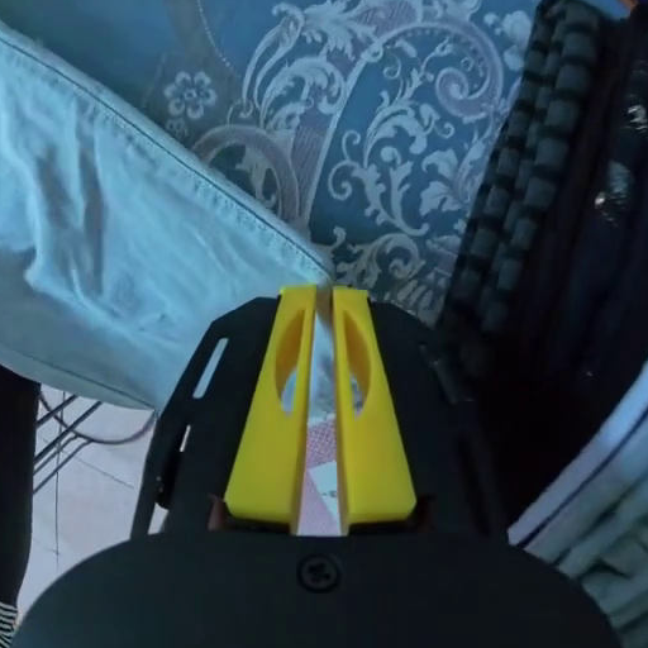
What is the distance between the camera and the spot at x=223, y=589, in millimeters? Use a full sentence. In this image, the depth of the spot at x=223, y=589 is roughly 44 millimeters.
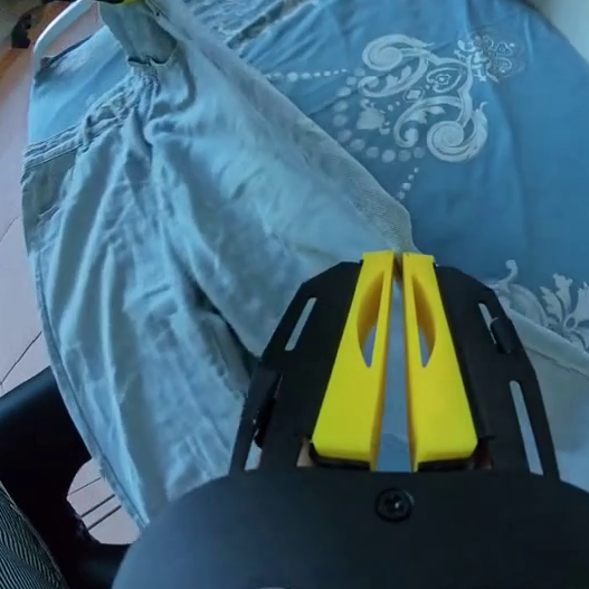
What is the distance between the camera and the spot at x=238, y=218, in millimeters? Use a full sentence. In this image, the depth of the spot at x=238, y=218 is roughly 351 millimeters.
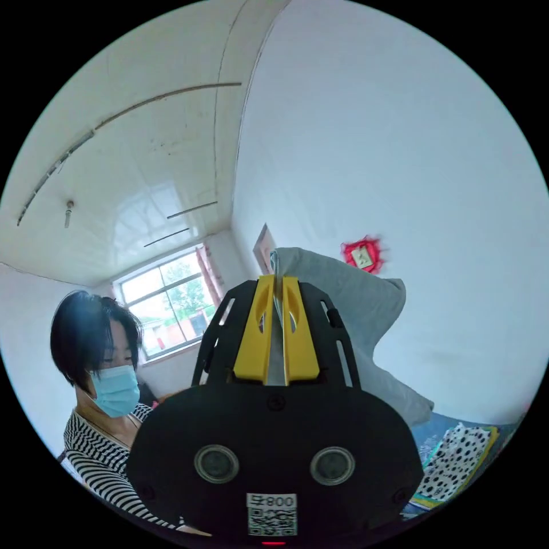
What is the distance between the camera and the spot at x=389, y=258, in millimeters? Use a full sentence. In this image, the depth of the spot at x=389, y=258 is roughly 611 millimeters.
